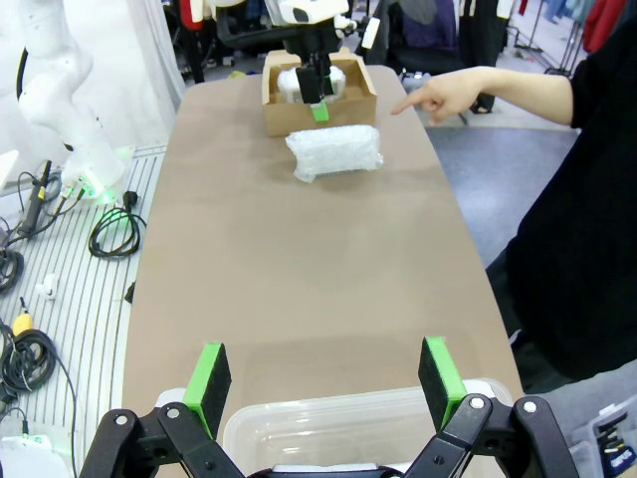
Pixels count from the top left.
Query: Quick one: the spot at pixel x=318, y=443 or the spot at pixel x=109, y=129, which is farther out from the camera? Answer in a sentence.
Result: Comparing the spot at pixel x=318, y=443 and the spot at pixel x=109, y=129, the more distant object is the spot at pixel x=109, y=129.
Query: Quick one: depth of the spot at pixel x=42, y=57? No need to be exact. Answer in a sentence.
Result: In this image, the depth of the spot at pixel x=42, y=57 is roughly 531mm.
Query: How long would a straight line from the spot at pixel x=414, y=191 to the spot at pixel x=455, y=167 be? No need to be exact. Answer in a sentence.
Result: The distance of the spot at pixel x=414, y=191 from the spot at pixel x=455, y=167 is about 1533mm.
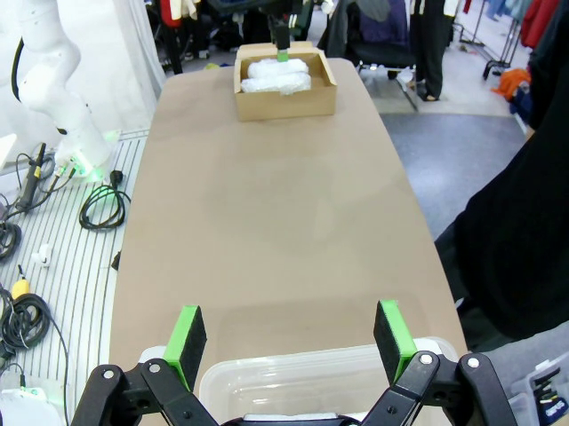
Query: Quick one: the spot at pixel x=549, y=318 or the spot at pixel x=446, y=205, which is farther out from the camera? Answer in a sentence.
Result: Comparing the spot at pixel x=549, y=318 and the spot at pixel x=446, y=205, the more distant object is the spot at pixel x=446, y=205.
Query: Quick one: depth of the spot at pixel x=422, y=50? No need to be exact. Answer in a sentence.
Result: In this image, the depth of the spot at pixel x=422, y=50 is roughly 2058mm.
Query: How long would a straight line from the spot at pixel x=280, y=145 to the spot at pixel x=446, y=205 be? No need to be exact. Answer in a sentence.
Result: The distance of the spot at pixel x=280, y=145 from the spot at pixel x=446, y=205 is about 1430mm.
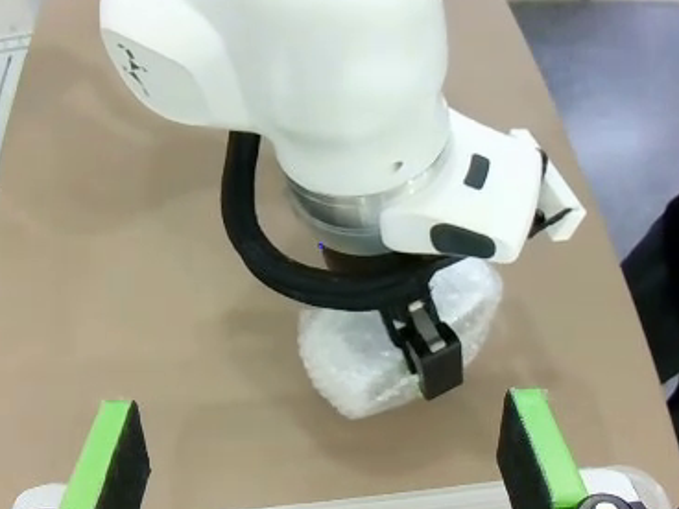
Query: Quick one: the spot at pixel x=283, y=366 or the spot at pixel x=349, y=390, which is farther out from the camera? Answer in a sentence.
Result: Comparing the spot at pixel x=283, y=366 and the spot at pixel x=349, y=390, the more distant object is the spot at pixel x=283, y=366.
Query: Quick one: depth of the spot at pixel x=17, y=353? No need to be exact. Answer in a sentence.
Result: In this image, the depth of the spot at pixel x=17, y=353 is roughly 536mm.
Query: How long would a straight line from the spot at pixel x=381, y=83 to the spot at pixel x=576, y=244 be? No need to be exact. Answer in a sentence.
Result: The distance of the spot at pixel x=381, y=83 from the spot at pixel x=576, y=244 is about 402mm.
